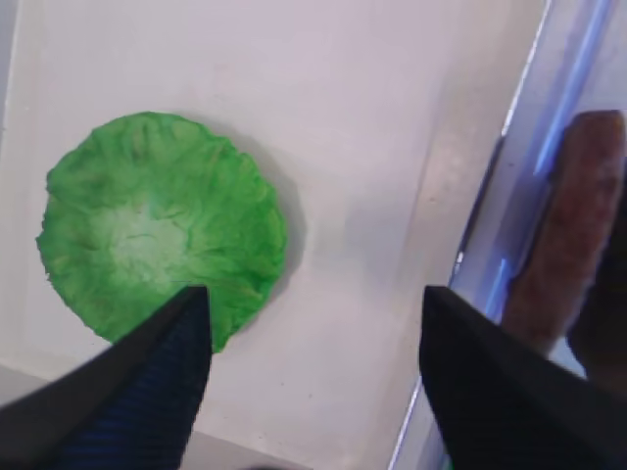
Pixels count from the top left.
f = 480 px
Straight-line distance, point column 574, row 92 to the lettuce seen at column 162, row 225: 7.6 in.
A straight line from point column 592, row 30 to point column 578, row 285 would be 5.1 in long.
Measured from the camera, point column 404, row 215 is 9.1 in away.
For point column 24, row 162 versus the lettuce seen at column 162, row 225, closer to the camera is the lettuce seen at column 162, row 225.
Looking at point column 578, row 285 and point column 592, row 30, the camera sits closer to point column 578, row 285.
